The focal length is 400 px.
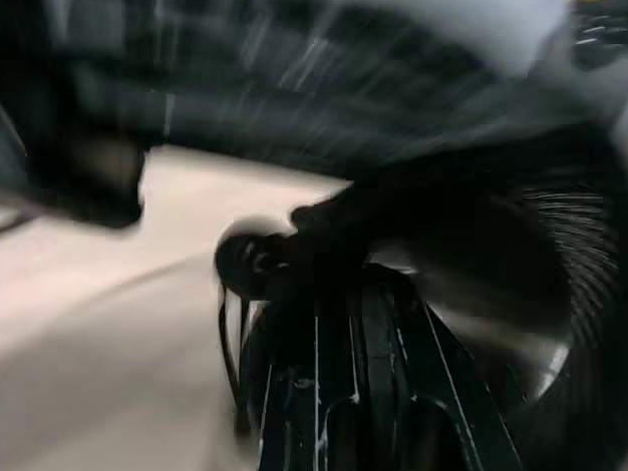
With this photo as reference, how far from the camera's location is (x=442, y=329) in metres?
0.067

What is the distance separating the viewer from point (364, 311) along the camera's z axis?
0.069m

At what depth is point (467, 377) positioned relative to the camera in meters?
0.061

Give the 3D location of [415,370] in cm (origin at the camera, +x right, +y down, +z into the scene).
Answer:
(1.6, 2.1, 6.1)

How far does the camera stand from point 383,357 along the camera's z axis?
2.46 inches

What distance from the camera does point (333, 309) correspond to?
0.069 m

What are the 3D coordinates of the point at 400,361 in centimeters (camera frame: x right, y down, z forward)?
(1.3, 2.0, 6.2)

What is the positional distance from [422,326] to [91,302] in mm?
222

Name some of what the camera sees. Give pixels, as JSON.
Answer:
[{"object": "pale shiny curve", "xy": [551, 369]}]

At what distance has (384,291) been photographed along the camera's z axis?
73 mm

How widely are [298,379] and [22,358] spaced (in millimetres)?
204

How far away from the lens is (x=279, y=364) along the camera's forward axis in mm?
61

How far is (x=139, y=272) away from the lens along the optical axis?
0.249 metres
